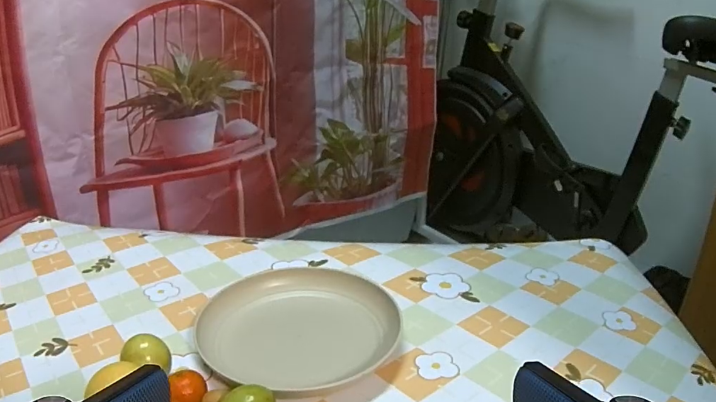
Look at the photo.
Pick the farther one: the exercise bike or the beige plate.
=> That's the exercise bike.
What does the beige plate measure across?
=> I'd estimate 19.3 centimetres.
